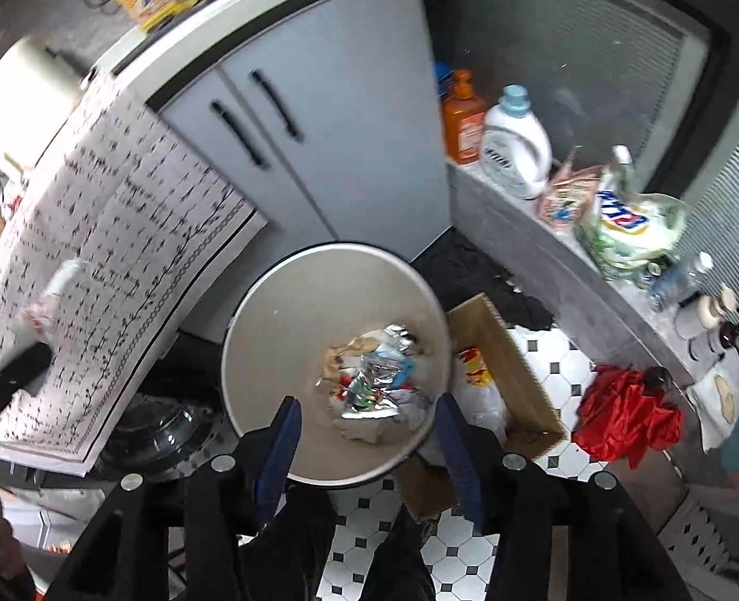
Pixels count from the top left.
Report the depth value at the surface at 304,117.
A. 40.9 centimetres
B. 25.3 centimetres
A. 40.9 centimetres
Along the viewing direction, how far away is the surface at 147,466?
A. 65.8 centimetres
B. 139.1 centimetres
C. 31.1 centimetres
A. 65.8 centimetres
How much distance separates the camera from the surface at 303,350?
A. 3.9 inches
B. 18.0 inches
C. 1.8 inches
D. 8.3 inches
B. 18.0 inches
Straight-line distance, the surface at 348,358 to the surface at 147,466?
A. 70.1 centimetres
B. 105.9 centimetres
A. 70.1 centimetres
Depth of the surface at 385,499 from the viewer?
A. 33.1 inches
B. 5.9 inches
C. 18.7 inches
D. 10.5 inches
A. 33.1 inches
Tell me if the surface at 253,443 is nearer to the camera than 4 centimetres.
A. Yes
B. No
B. No
